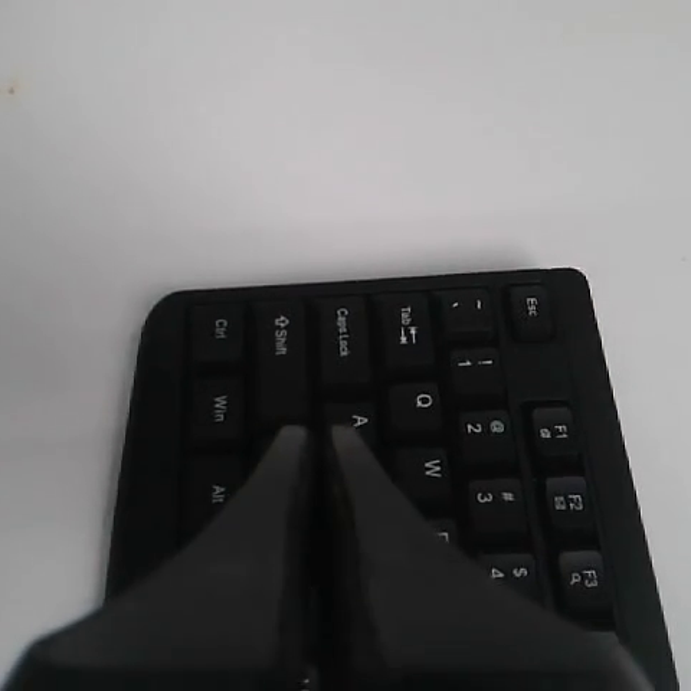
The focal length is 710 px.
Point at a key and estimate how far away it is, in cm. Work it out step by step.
Position in the image: (278, 320)
Edge pixels: (257, 365), (306, 364)
Apparent span = sqrt((306 - 257)**2 + (365 - 364)**2) = 49 px
Actual span ~ 1.4 cm
Distance from the camera = focal length * actual span / apparent span = 710 * 1.4 / 49 = 20.3 cm
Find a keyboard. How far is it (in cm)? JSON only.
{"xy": [471, 380], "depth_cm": 20.5}
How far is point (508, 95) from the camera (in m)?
0.273
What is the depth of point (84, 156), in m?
0.263
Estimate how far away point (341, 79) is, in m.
0.277
